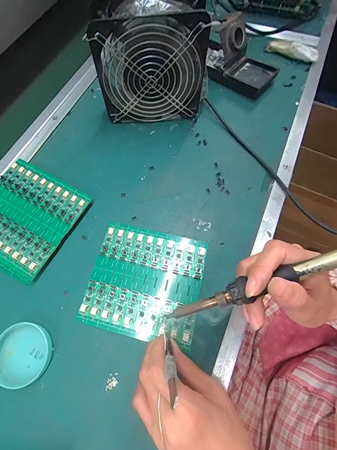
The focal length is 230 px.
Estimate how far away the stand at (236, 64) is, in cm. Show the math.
Edge pixels: (214, 26), (261, 95)
True size ≈ 14.2 cm
Size in the image = sqrt((261 - 214)^2 + (95 - 26)^2) = 83 px
Distance = focal length * true size / size in the image = 230 * 14.2 / 83 = 39.3 cm
